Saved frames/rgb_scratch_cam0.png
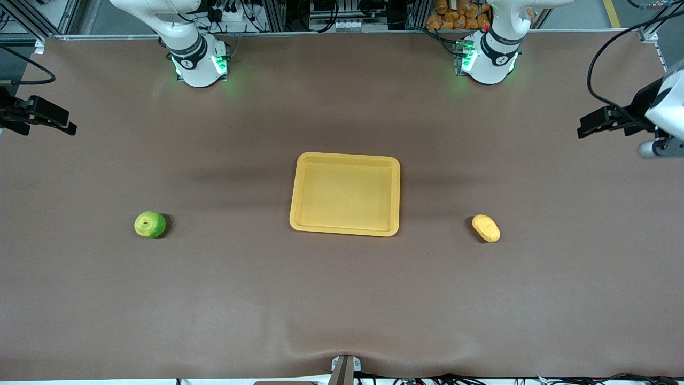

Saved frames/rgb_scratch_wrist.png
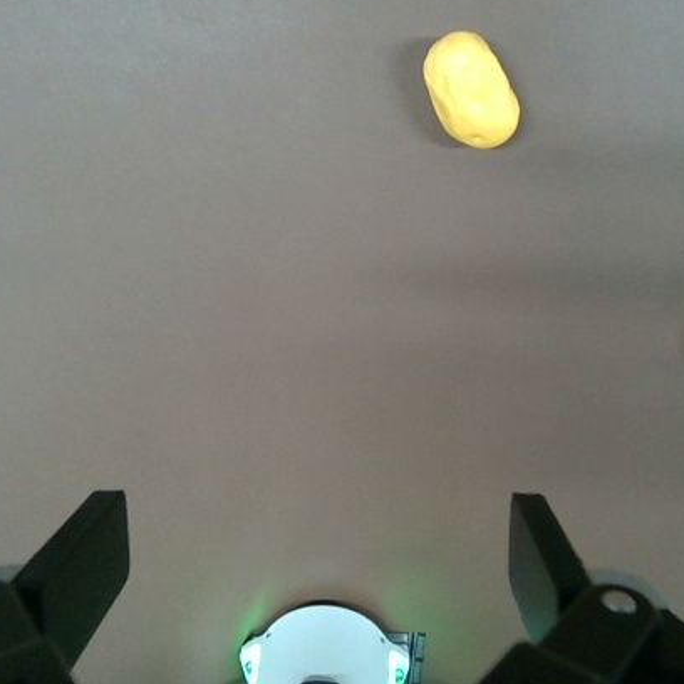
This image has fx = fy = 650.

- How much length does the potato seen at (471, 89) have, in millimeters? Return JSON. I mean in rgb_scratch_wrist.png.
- {"estimate_mm": 89}
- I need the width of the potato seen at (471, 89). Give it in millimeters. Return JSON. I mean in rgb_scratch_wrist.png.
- {"estimate_mm": 59}
